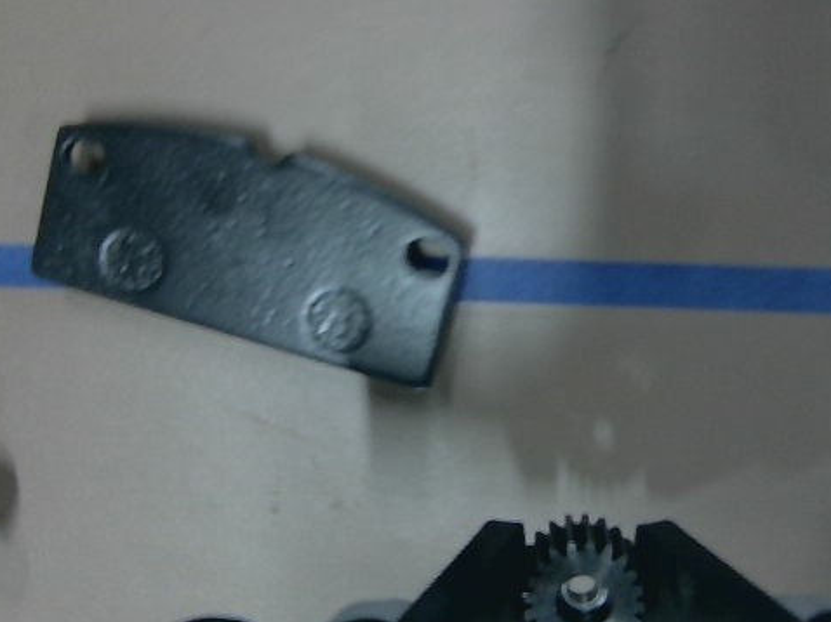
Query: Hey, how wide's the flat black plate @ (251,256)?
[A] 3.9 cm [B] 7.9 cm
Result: [A]
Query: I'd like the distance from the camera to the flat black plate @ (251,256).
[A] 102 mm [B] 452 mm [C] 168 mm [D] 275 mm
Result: [C]
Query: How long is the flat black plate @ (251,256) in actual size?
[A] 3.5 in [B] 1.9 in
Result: [A]
